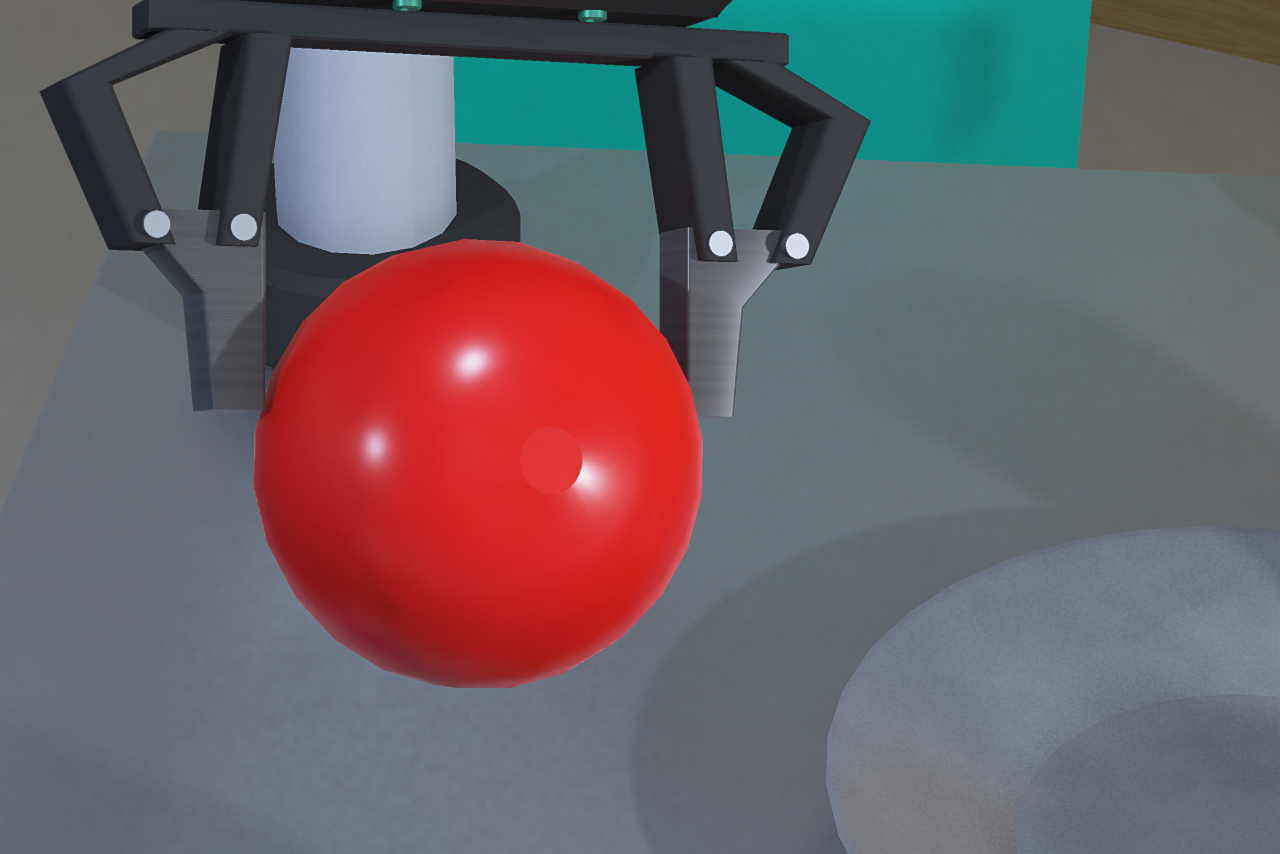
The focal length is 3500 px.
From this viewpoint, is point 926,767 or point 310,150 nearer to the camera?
point 926,767

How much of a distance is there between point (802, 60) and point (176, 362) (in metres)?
1.28

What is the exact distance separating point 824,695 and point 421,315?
321 millimetres

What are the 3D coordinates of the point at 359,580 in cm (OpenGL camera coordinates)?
(-4.7, -2.6, -58.3)

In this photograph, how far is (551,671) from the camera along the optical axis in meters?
0.60

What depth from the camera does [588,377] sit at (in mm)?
583

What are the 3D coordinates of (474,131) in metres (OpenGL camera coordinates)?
(-0.109, 0.194, -2.301)

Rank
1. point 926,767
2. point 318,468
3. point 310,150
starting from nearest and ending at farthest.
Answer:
point 318,468 < point 926,767 < point 310,150

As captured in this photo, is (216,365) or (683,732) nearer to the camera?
(216,365)

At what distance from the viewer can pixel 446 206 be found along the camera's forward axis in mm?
1008

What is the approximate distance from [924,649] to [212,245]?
0.32 meters

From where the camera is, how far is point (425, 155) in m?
0.99

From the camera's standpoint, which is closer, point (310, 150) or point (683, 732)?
point (683, 732)

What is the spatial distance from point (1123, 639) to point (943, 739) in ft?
0.22

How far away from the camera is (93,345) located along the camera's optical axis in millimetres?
1021

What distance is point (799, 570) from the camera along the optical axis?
927 mm

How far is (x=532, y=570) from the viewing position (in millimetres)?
579

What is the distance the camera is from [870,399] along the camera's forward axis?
3.283ft

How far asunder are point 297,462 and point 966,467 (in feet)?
1.35

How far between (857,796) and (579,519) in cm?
24.9

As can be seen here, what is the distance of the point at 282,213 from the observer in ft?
3.30

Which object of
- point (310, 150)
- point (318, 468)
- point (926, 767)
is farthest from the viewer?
point (310, 150)

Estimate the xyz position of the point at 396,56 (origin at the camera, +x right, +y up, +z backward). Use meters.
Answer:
(-0.067, 0.102, -0.968)
